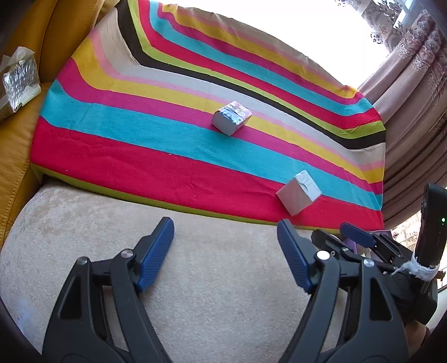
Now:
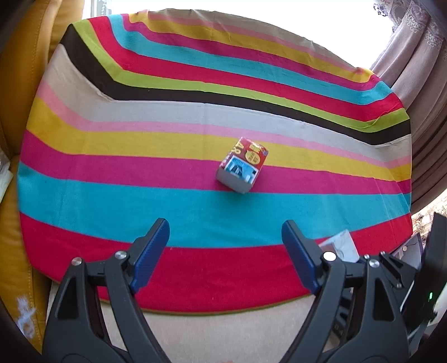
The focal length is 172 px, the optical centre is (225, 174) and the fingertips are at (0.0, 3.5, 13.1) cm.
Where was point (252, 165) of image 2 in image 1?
[239, 116]
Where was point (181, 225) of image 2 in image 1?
[180, 142]
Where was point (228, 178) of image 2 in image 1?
[220, 120]
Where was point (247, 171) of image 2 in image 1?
[235, 117]
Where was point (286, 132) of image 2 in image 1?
[269, 114]
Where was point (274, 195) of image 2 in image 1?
[252, 144]
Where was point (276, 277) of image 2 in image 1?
[249, 196]
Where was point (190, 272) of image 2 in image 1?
[180, 172]
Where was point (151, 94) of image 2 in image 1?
[169, 68]
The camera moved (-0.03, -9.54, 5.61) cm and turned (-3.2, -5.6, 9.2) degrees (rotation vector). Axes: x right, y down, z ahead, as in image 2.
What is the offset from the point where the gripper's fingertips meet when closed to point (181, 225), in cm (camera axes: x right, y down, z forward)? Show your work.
Match in image 1: (180, 142)
Lens distortion: small
Corrected for the turn = (180, 142) rotated by (3.2, 5.6, -9.2) degrees = (192, 139)
Disparity in y = 139 − 225 = -86 px
Pixels from centre = 139 − 174 = -35 px
Depth = (focal length × move down − pixels from centre × move ahead) / disparity = (172 × (-9.54) − (-35) × 5.61) / (-86) = (-1640.88 − (-196.35)) / (-86) = -1444.53 / (-86) = 16.8 cm
Right of the camera ≈ -4.6 cm
Down from the camera ≈ 5.2 cm
From the fingertips = (right, down, depth) − fingertips = (-4.6, 5.2, 16.8) − (0.0, 3.5, 13.1) = (-4.6, 1.7, 3.7) cm
Would closing now pinch that exact spot? no
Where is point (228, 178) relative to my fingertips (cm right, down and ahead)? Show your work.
Match in image 1: (220, 120)
Lens distortion: small
Corrected for the turn = (220, 120) rotated by (3.2, 5.6, -9.2) degrees = (227, 109)
Disparity in y = 109 − 178 = -69 px
Pixels from centre = 109 − 174 = -65 px
Depth = (focal length × move down − pixels from centre × move ahead) / disparity = (172 × (-9.54) − (-65) × 5.61) / (-69) = (-1640.88 − (-364.65)) / (-69) = -1276.23 / (-69) = 18.5 cm
Right of the camera = (x − centre x) × depth / focal length = (228 − 225) × 18.5 / 172 = 0.3 cm
Down from the camera = (y − centre y) × depth / focal length = (178 − 174) × 18.5 / 172 = 0.4 cm
From the fingertips = (right, down, depth) − fingertips = (0.3, 0.4, 18.5) − (0.0, 3.5, 13.1) = (0.3, -3.1, 5.4) cm
Would closing now pinch that exact spot? no
